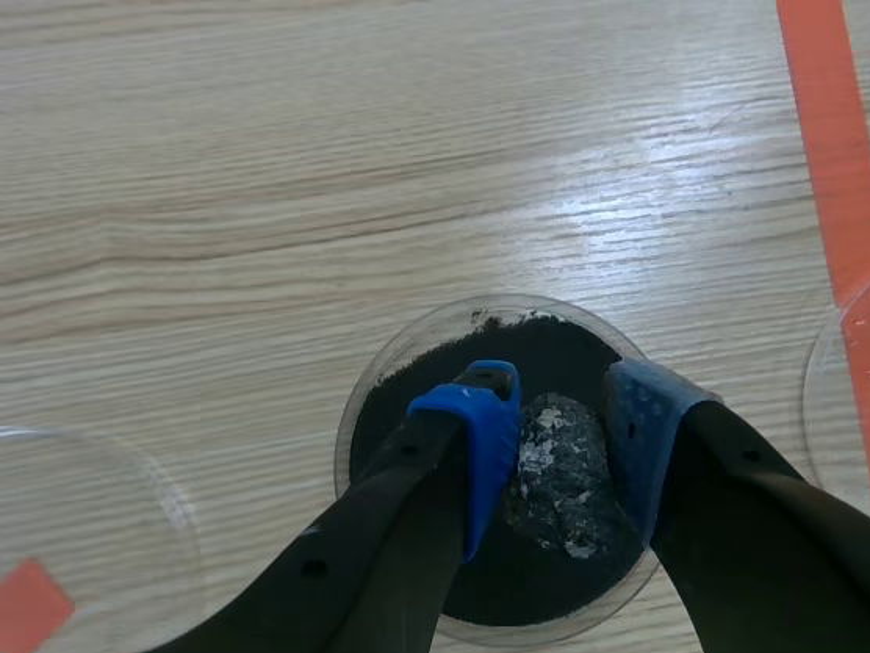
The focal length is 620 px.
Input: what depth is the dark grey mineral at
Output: 14.0 cm
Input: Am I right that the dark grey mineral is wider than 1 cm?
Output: yes
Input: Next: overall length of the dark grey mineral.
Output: 3.8 cm
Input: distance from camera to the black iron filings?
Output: 17.3 cm
